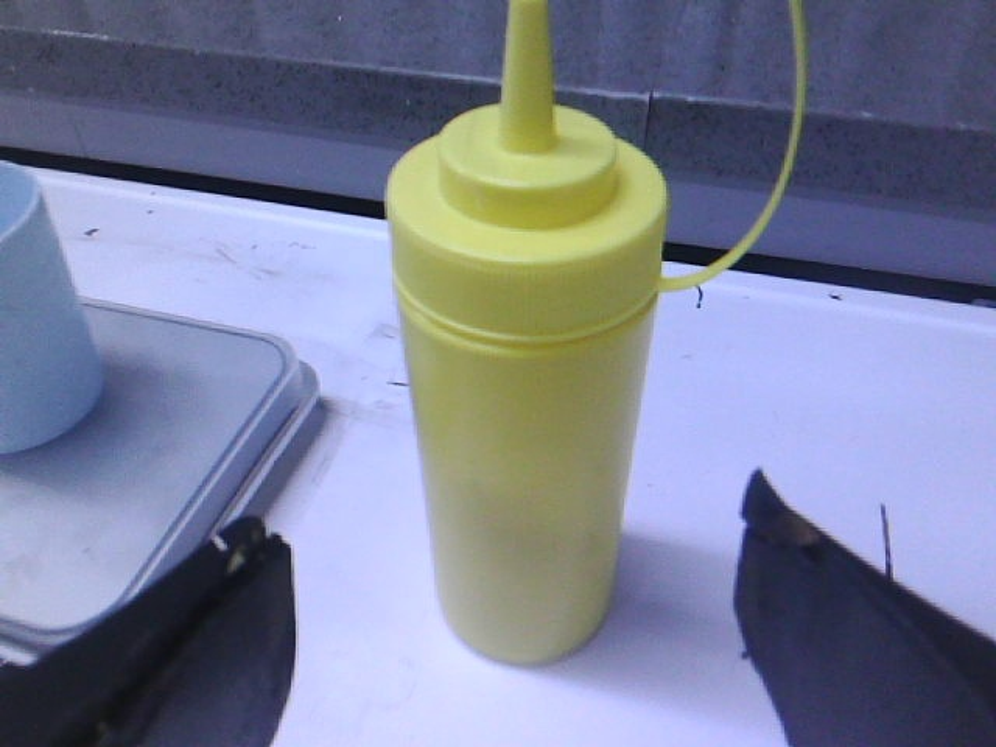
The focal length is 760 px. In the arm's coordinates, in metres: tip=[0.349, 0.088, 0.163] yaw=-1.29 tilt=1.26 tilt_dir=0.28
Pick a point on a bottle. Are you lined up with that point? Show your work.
Bottle: at (526, 217)
Spot straight below the gripper: below the image
Error right in the image ~ 0.005 m
Error up in the image ~ 0.066 m
Image right, in the arm's axes = (cos(yaw), sin(yaw)) = (cos(-1.29), sin(-1.29)) = (0.277, -0.961)
Image up, in the arm's axes = (-sin(yaw), cos(yaw)) = (0.961, 0.277)
Move = error right * image right + error up * image up = 0.005 * (0.277, -0.961) + 0.066 * (0.961, 0.277) = (0.065, 0.013) m
Goal = tip + move = (0.349, 0.088) + (0.065, 0.013) = (0.414, 0.101) m
Distance to move = sqrt(0.065**2 + 0.013**2) = 0.066 m
Lined up (within 0.02 m)? 0.066 >= 0.02, so no
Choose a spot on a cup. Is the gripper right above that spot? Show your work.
Cup: at (50, 361)
Spot straight below the gripper: below the image
Error right in the image ~ -0.155 m
Error up in the image ~ 0.136 m
Image right, in the arm's axes = (cos(yaw), sin(yaw)) = (cos(-1.29), sin(-1.29)) = (0.277, -0.961)
Image up, in the arm's axes = (-sin(yaw), cos(yaw)) = (0.961, 0.277)
Move = error right * image right + error up * image up = -0.155 * (0.277, -0.961) + 0.136 * (0.961, 0.277) = (0.088, 0.187) m
Goal = tip + move = (0.349, 0.088) + (0.088, 0.187) = (0.437, 0.275) m
Distance to move = sqrt(0.088**2 + 0.187**2) = 0.207 m
Lined up (within 0.02 m)? 0.207 >= 0.02, so no
